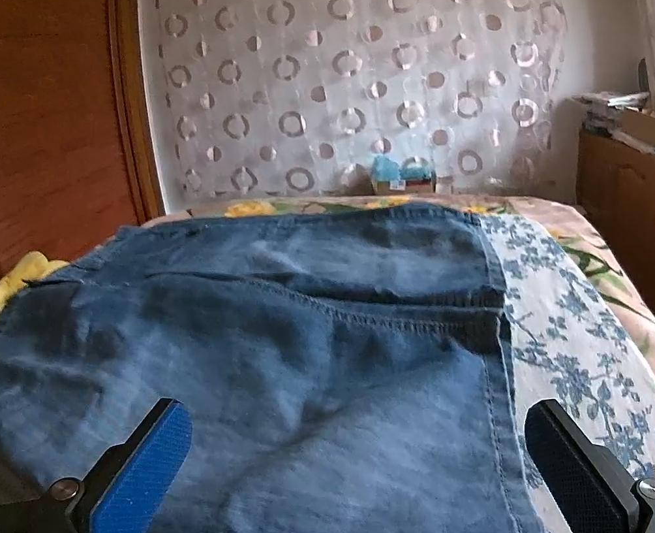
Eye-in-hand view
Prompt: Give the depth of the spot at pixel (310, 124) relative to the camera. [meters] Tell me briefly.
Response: I'd estimate 2.141 m.

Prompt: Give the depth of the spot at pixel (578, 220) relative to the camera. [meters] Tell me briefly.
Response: I'd estimate 1.164 m.

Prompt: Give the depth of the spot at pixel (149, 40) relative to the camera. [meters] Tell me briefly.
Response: I'd estimate 2.063 m.

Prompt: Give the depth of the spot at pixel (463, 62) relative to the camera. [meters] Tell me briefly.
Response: I'd estimate 1.851 m.

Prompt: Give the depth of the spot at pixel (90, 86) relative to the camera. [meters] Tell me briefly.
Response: I'd estimate 1.135 m.

